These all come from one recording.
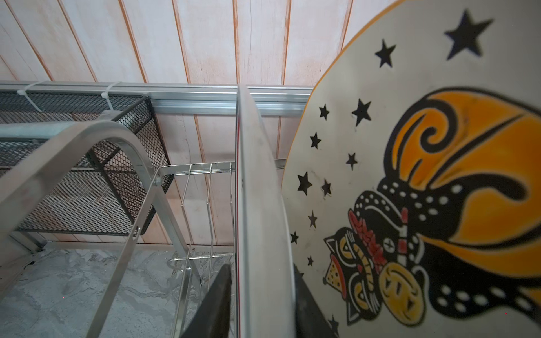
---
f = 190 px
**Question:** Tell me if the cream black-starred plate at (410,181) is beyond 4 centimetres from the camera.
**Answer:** Yes.

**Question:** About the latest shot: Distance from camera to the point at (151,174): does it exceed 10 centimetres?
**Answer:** Yes.

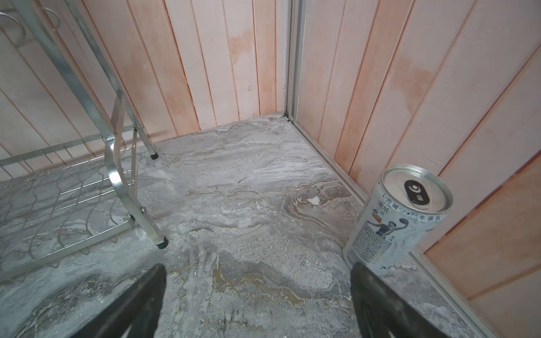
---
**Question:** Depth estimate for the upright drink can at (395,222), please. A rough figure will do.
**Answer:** 17 centimetres.

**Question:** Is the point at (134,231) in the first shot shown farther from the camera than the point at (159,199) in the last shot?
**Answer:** No.

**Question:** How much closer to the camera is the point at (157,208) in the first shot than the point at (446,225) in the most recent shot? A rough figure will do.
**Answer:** 5 centimetres.

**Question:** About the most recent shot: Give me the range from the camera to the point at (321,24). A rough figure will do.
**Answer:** 40 centimetres.

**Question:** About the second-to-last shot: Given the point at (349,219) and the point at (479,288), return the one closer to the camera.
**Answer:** The point at (479,288).

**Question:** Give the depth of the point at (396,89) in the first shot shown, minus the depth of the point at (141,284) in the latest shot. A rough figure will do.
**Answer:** 2 centimetres.

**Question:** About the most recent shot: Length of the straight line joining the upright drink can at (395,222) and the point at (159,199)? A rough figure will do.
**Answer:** 37 centimetres.

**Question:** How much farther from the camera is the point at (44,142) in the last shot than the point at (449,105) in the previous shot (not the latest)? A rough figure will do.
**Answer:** 38 centimetres.

